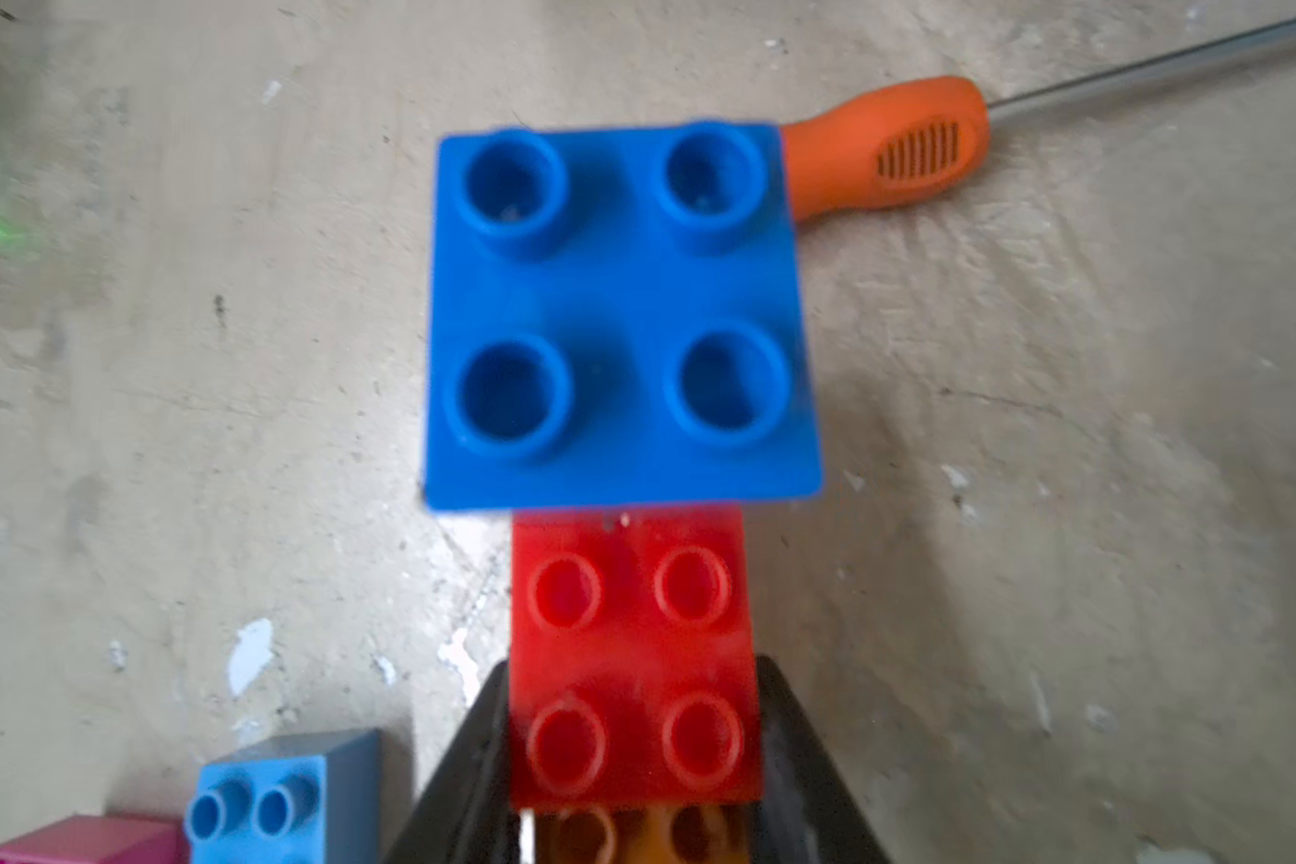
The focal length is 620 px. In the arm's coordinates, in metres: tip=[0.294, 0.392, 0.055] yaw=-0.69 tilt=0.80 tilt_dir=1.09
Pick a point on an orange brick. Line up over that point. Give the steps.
Orange brick: at (637, 847)
Where the gripper would land: (631, 694)
Gap right in the image ≈ 0.004 m
Gap up in the image ≈ -0.013 m
Image right, in the arm's axes = (cos(yaw), sin(yaw)) = (cos(-0.69), sin(-0.69)) = (0.771, -0.637)
Image up, in the arm's axes = (-sin(yaw), cos(yaw)) = (0.637, 0.771)
Move = gap right * image right + gap up * image up = 0.004 * (0.771, -0.637) + (-0.013) * (0.637, 0.771) = (-0.005, -0.013) m
Goal = tip + move = (0.294, 0.392) + (-0.005, -0.013) = (0.289, 0.379) m
Length of the move = sqrt((-0.005)^2 + (-0.013)^2) = 0.014 m
Lined up before the move (within 0.02 m)? 0.014 < 0.02, so yes
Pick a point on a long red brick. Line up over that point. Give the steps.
Long red brick: at (632, 652)
Where the gripper would land: (631, 694)
Gap right in the image ≈ 0.005 m
Gap up in the image ≈ 0.008 m
Image right, in the arm's axes = (cos(yaw), sin(yaw)) = (cos(-0.69), sin(-0.69)) = (0.771, -0.637)
Image up, in the arm's axes = (-sin(yaw), cos(yaw)) = (0.637, 0.771)
Move = gap right * image right + gap up * image up = 0.005 * (0.771, -0.637) + 0.008 * (0.637, 0.771) = (0.009, 0.003) m
Goal = tip + move = (0.294, 0.392) + (0.009, 0.003) = (0.303, 0.395) m
Length of the move = sqrt(0.009^2 + 0.003^2) = 0.009 m
Lined up before the move (within 0.02 m)? 0.009 < 0.02, so yes
